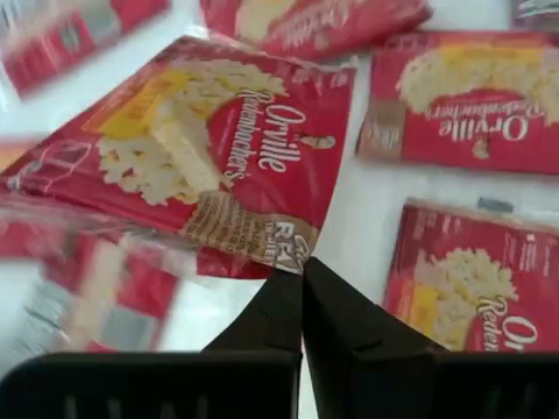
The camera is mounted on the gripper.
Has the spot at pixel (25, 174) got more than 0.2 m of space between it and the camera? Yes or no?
No

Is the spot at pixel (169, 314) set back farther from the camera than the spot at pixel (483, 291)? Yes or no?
Yes

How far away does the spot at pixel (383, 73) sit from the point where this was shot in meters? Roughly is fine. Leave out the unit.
0.27

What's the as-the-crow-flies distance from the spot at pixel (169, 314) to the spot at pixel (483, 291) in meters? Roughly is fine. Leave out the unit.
0.20

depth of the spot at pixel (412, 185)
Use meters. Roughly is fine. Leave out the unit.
0.26

